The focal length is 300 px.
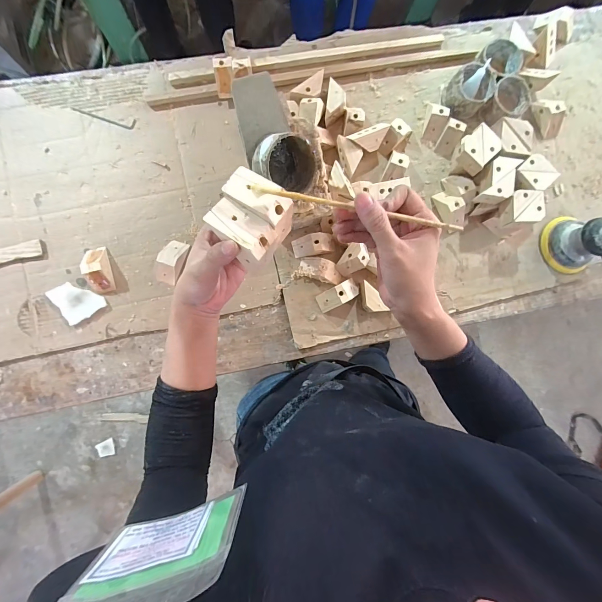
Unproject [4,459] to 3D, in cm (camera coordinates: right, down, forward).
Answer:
(-129.4, 69.1, 130.9)

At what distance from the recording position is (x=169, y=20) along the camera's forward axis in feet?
3.869

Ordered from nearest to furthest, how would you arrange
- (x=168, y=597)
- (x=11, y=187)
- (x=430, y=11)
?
(x=168, y=597)
(x=11, y=187)
(x=430, y=11)

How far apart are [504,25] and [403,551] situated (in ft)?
3.208

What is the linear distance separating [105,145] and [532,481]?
2.611 feet

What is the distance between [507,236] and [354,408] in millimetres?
520

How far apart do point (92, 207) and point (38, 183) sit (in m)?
0.117

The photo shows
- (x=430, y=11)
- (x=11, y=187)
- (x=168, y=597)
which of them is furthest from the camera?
(x=430, y=11)

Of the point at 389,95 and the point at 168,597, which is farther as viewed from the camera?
the point at 389,95

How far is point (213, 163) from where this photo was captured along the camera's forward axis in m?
0.605

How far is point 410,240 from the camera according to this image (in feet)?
0.918

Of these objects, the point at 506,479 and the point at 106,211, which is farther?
the point at 106,211

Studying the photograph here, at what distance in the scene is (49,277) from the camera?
1.862 feet

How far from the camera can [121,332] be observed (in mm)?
568

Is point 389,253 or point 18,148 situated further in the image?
point 18,148

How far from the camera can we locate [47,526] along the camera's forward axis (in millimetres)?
1310

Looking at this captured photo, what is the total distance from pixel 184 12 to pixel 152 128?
1.330m

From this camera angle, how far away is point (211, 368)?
383mm

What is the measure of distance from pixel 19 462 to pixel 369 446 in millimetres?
1766

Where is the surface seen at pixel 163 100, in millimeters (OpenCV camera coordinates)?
(-278, -406, 607)

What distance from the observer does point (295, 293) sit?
0.591m

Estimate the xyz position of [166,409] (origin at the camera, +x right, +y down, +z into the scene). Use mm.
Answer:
(-160, 129, 356)

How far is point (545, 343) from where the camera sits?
60.03 inches
